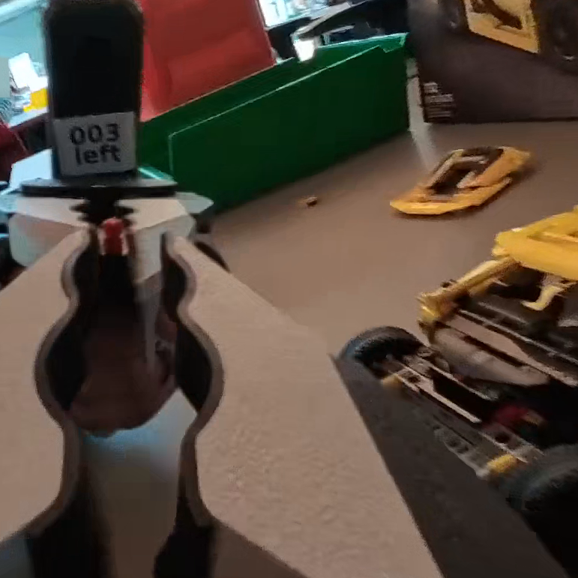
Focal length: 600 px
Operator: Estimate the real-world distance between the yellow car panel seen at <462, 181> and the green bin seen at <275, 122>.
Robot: 22.5 centimetres
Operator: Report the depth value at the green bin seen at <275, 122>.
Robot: 66.0 centimetres
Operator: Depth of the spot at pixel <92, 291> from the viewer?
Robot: 12.7 centimetres
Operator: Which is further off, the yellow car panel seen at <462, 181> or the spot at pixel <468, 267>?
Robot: the yellow car panel seen at <462, 181>
